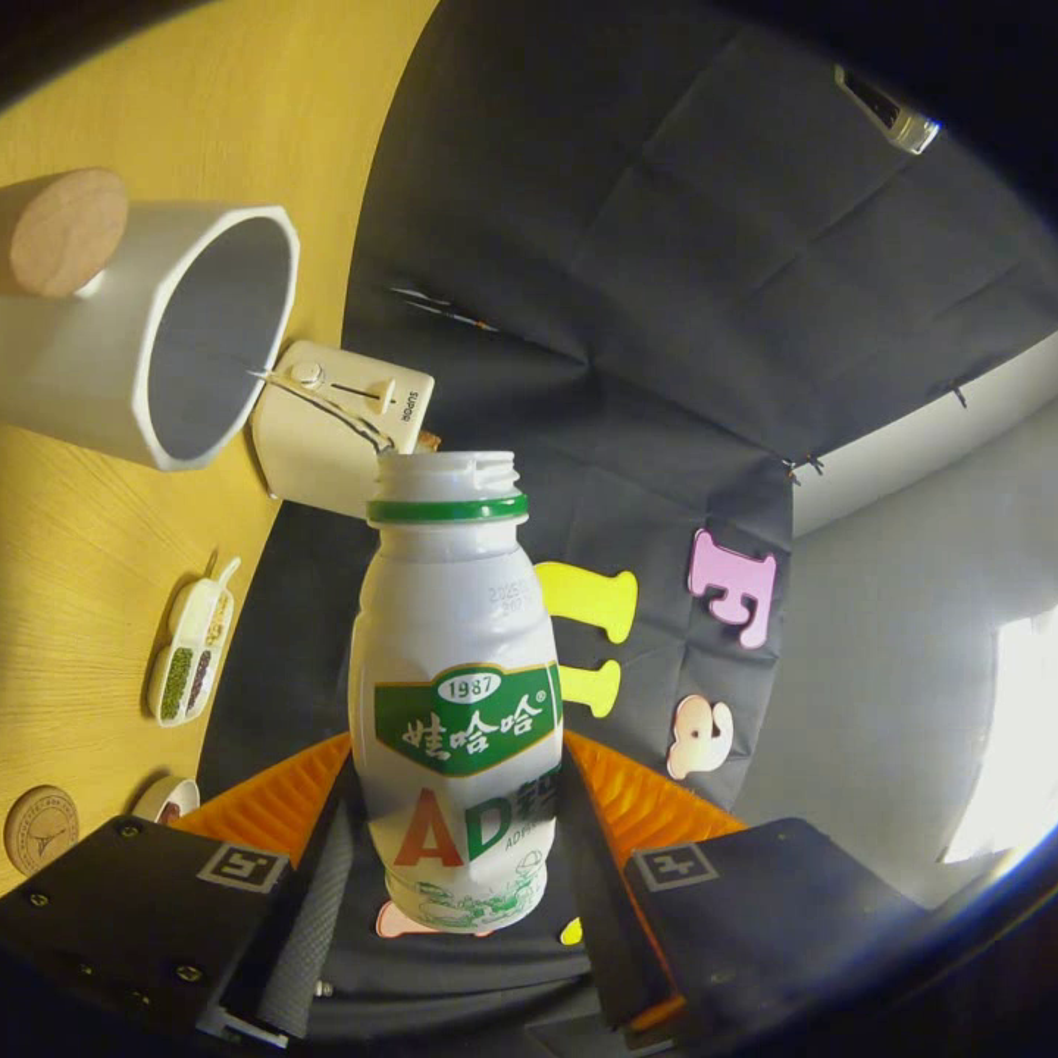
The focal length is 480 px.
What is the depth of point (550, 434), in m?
1.151
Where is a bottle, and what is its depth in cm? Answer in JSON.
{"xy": [457, 714], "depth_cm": 10.0}
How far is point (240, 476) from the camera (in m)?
0.517
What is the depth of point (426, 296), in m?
1.011
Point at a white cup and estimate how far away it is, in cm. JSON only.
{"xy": [118, 365], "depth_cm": 9.0}
